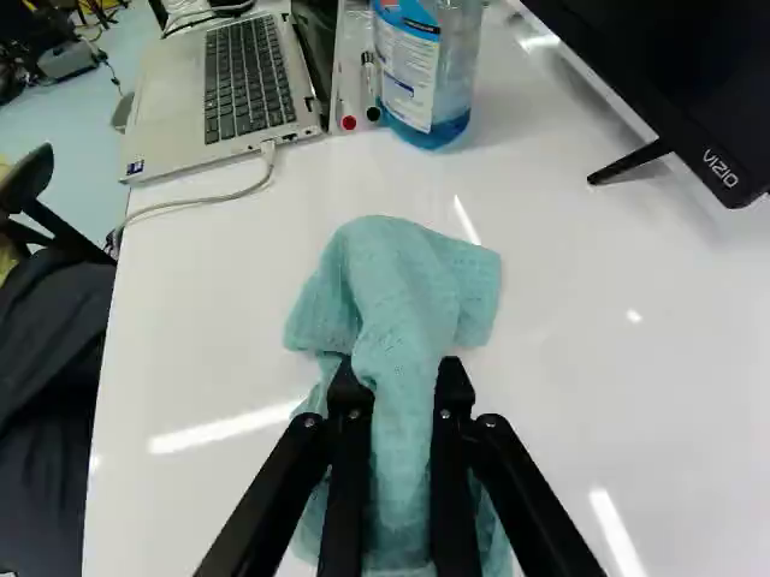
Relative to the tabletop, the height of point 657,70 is 72 mm.
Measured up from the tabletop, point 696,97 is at 76 mm.
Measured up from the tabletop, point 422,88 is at 59 mm.
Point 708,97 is 80 mm above the tabletop.
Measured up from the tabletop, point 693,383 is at 0 mm.
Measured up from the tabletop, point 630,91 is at 49 mm.
